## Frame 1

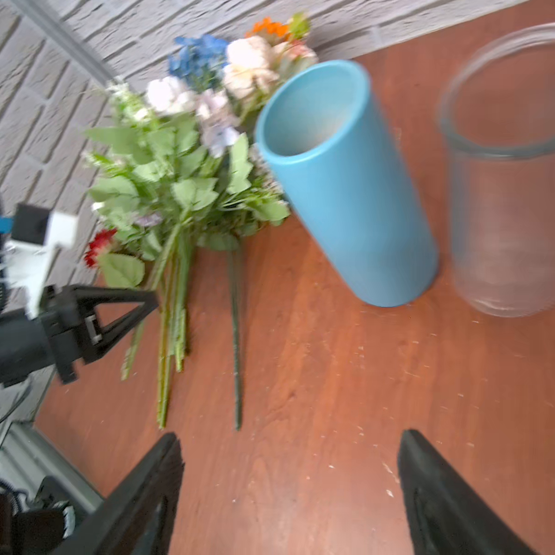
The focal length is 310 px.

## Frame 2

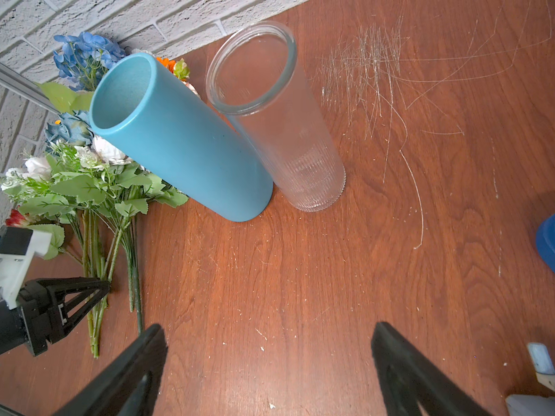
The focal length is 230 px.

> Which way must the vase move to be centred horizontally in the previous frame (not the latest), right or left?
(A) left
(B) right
(A) left
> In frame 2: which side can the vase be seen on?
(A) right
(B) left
(B) left
